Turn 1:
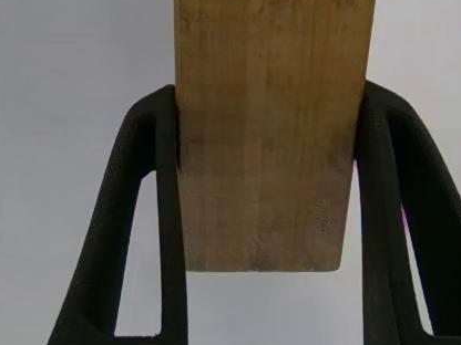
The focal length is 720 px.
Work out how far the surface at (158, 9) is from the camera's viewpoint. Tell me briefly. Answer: I'd say 10.9 in.
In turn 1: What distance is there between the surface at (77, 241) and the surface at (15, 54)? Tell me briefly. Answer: Close to 3.5 in.
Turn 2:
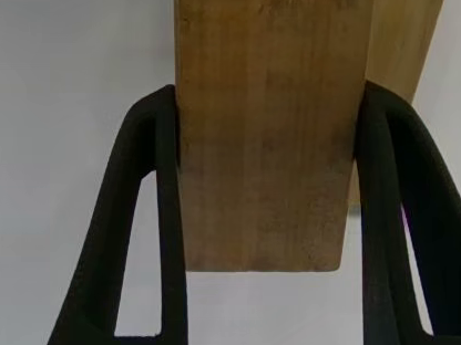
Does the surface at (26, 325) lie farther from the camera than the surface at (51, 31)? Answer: Yes.
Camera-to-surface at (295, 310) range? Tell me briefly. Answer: Estimated at 10.7 in.
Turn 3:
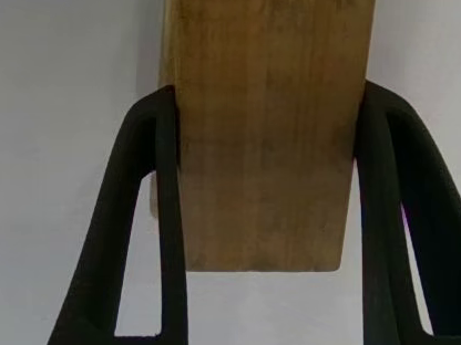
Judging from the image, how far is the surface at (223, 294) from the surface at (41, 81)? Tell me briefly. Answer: Roughly 4.1 in.
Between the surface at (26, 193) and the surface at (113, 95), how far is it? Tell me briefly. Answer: About 1.9 in, straight-line.
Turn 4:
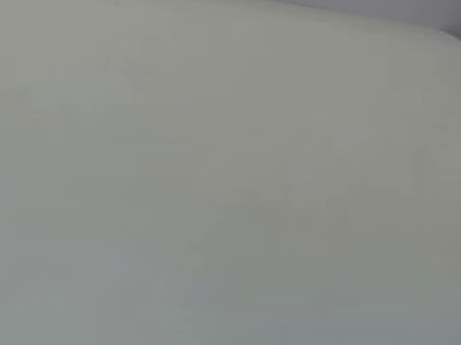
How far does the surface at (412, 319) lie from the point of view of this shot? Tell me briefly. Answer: Somewhere near 16.8 in.
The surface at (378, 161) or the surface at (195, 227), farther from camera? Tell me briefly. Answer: The more distant is the surface at (378, 161).
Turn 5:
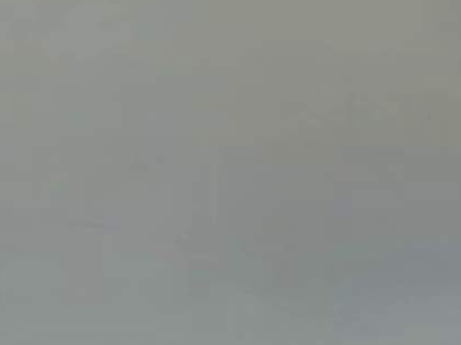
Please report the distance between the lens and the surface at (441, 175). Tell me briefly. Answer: I'd say 17.6 in.
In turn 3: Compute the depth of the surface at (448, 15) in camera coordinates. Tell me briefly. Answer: The surface at (448, 15) sits about 9.0 in away.
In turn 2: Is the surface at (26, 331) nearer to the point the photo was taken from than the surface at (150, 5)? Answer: No.
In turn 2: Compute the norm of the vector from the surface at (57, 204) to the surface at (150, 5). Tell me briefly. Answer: About 3.1 in.
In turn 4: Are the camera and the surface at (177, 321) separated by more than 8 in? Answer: Yes.
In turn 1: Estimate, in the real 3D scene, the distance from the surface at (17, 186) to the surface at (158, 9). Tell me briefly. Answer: My estimate is 3.8 in.
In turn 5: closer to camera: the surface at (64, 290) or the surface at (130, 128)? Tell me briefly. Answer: the surface at (64, 290)
